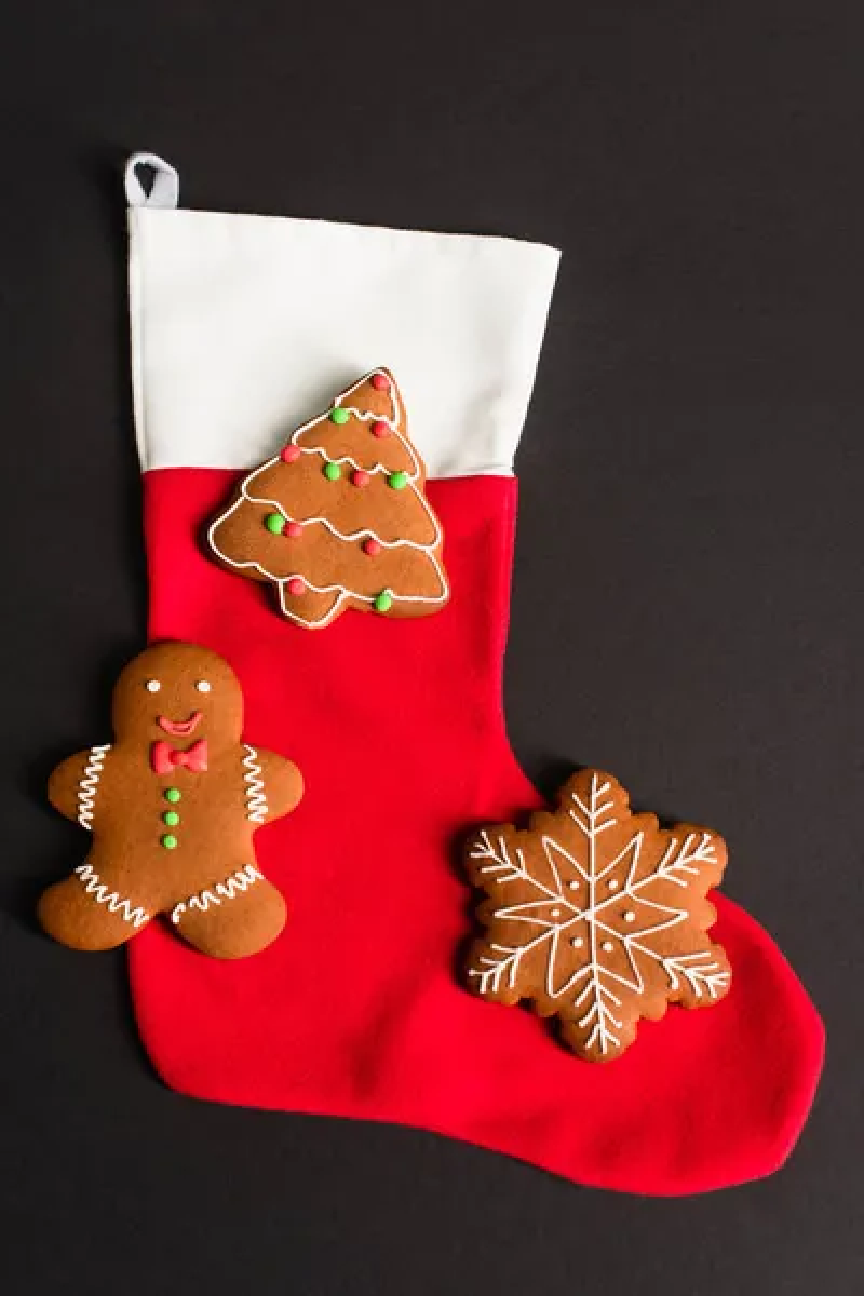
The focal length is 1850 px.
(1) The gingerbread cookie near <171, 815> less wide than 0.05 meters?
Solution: no
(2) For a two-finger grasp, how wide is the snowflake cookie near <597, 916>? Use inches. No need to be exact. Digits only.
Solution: 4
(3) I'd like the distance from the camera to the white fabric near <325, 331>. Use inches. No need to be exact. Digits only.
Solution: 27
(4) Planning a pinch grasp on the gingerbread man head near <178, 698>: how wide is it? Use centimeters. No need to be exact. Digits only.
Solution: 5
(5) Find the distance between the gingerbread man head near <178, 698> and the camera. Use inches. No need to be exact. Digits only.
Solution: 26
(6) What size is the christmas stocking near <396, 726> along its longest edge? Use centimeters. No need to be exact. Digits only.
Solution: 39
